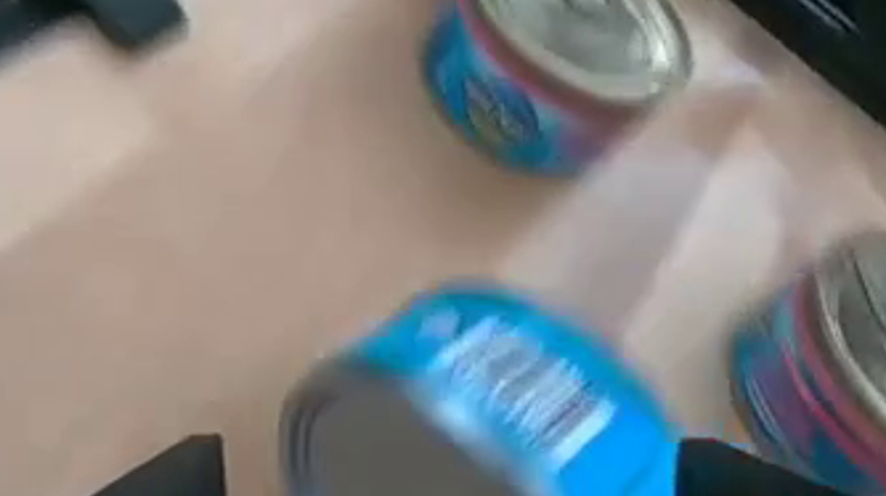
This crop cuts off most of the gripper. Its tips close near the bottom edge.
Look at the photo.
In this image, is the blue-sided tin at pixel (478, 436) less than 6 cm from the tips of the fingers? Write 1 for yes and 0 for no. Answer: 1
